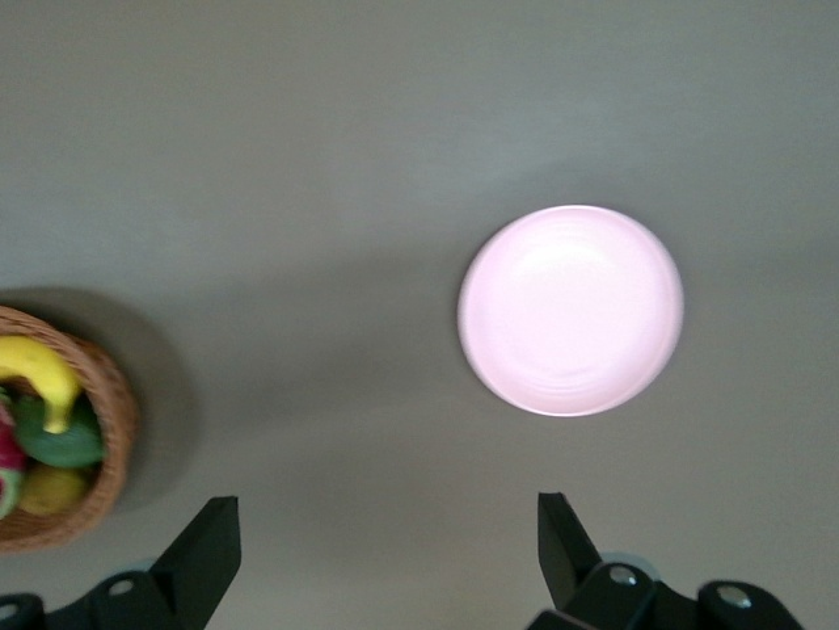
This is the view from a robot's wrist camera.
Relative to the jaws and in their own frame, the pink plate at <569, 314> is 15 cm to the right, 3 cm up and 32 cm forward.
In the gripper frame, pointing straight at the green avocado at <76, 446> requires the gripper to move down.
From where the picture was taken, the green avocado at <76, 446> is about 45 cm away.
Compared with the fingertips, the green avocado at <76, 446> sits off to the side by 30 cm to the left.
